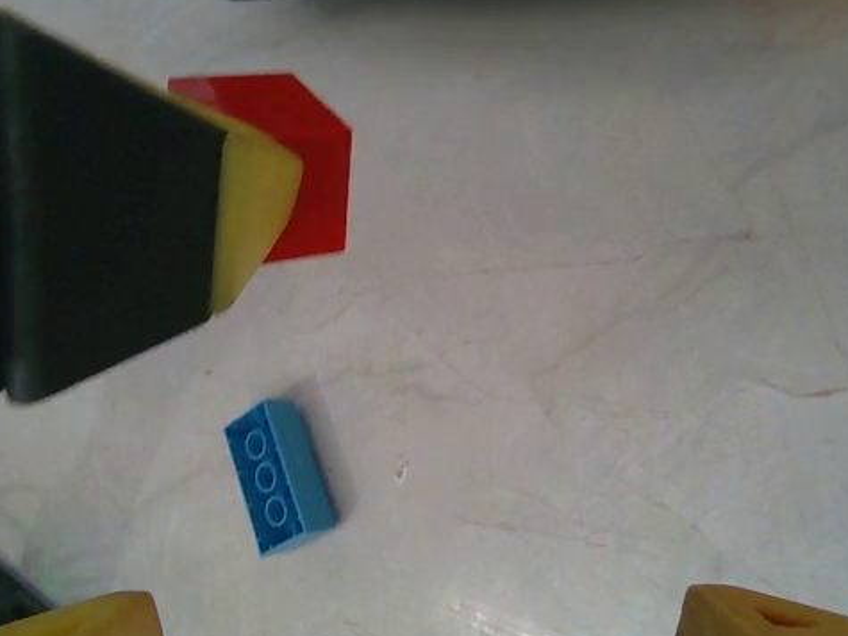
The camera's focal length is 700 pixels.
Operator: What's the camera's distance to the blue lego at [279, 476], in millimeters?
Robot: 310 millimeters or so.
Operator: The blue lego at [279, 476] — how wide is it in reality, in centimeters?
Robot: Something like 3.7 centimeters.
